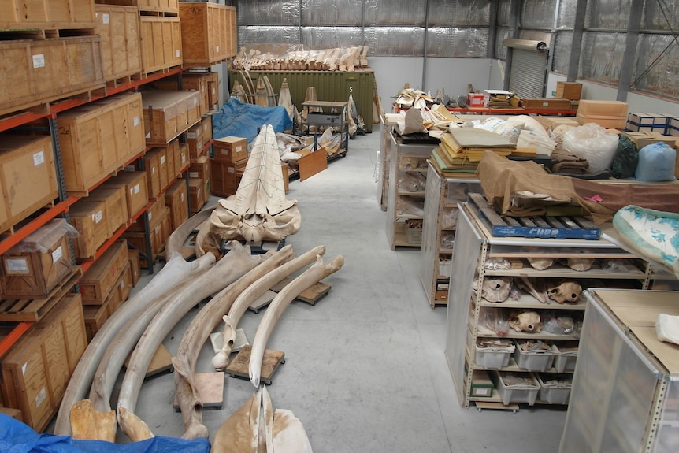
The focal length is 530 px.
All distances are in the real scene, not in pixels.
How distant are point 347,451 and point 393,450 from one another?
389 millimetres

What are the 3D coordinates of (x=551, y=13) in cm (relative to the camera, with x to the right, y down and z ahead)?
(595, -596, 1487)

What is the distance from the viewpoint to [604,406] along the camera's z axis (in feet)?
10.7

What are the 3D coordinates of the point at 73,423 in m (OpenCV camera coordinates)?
(-2.05, 1.52, 4.08)

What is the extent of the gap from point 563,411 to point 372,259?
3.84 meters

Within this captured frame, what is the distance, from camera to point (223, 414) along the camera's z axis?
4.87 metres

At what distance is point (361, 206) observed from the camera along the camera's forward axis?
35.3 ft

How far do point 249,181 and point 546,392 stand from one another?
17.5 ft

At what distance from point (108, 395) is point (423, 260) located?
428 centimetres

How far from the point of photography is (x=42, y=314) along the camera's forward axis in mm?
4520

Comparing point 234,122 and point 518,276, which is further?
point 234,122

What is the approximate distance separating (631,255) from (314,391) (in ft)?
10.3

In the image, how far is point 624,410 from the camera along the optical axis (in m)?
3.04

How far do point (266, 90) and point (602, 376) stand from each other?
592 inches

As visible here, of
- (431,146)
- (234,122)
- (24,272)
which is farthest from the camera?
(234,122)

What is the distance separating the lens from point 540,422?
484 cm

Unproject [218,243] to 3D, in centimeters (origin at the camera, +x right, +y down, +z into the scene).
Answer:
(-181, 26, 793)

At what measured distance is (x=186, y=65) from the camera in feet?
30.0

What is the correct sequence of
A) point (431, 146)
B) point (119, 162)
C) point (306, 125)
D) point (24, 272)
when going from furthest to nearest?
point (306, 125), point (431, 146), point (119, 162), point (24, 272)

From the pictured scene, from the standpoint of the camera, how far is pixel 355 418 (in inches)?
192

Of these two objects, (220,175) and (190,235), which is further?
(220,175)

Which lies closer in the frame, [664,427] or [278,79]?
[664,427]

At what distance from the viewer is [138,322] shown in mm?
5555
